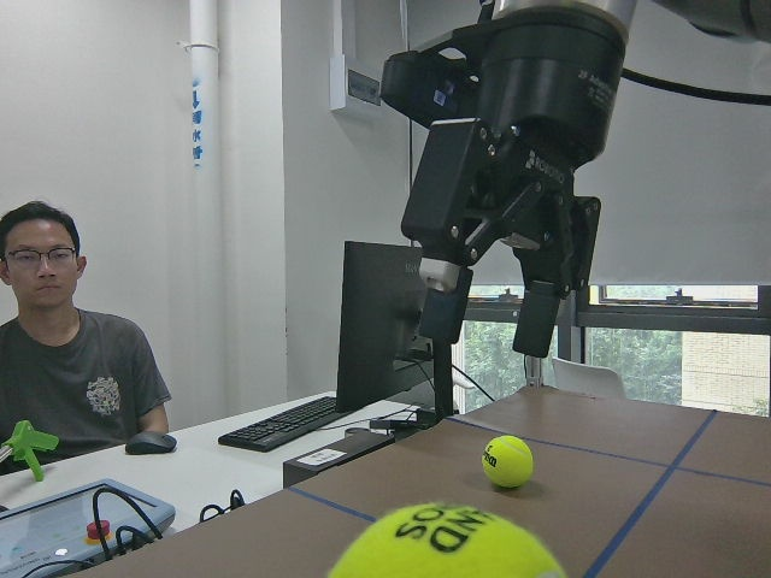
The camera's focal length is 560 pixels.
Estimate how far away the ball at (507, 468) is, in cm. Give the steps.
True size ≈ 6.8 cm
Edges: (507, 435), (507, 487)
Size in the image = 487 − 435 = 52 px
Depth = focal length × true size ÷ size in the image = 560 × 6.8 ÷ 52 = 73.2 cm
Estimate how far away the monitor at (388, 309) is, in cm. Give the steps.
True size ≈ 31.5 cm
Edges: (383, 399), (392, 246)
Size in the image = √((392 − 383)² + (399 − 246)²) = 153 px
Depth = focal length × true size ÷ size in the image = 560 × 31.5 ÷ 153 = 115.3 cm
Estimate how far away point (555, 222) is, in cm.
32.1
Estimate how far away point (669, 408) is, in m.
1.147
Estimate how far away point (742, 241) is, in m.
2.178
